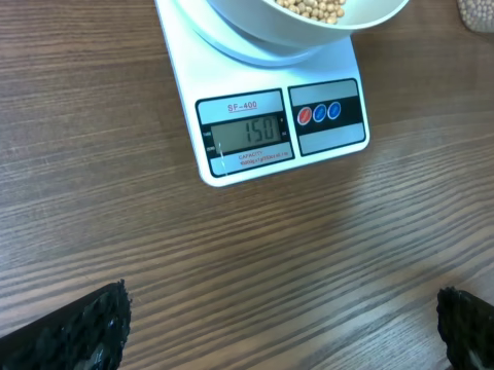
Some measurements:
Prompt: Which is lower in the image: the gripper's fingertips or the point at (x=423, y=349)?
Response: the point at (x=423, y=349)

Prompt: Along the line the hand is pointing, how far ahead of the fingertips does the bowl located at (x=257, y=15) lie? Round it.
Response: 14 centimetres

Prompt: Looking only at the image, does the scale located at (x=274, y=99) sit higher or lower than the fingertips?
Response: higher

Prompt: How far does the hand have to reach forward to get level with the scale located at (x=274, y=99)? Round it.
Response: 19 centimetres

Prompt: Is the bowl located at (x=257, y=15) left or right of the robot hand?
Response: left

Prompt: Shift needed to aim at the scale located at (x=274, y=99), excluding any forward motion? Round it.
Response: left by 1 centimetre / up by 2 centimetres

